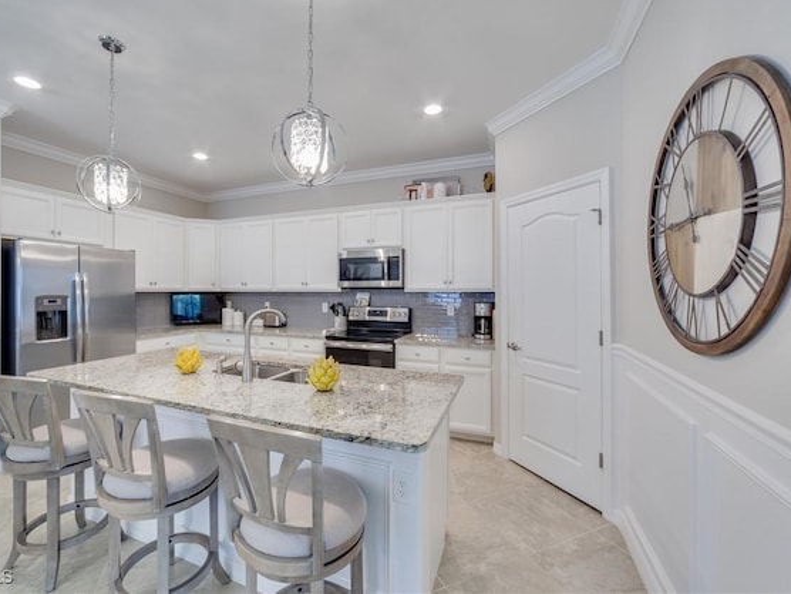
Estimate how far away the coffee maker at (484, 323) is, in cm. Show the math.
Endpoints: (484, 301), (483, 340)
True size ≈ 37.8 cm
Size in the image = √((484 − 483)² + (340 − 301)²) = 39 px
Focal length ≈ 380 px
Distance from the camera = focal length × true size ÷ size in the image = 380 × 37.8 ÷ 39 = 368.3 cm
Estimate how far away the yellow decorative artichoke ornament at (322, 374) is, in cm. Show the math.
Endpoints: (324, 356), (324, 392)
True size ≈ 16.0 cm
Size in the image = 392 − 356 = 36 px
Distance from the camera = focal length × true size ÷ size in the image = 380 × 16.0 ÷ 36 = 168.9 cm
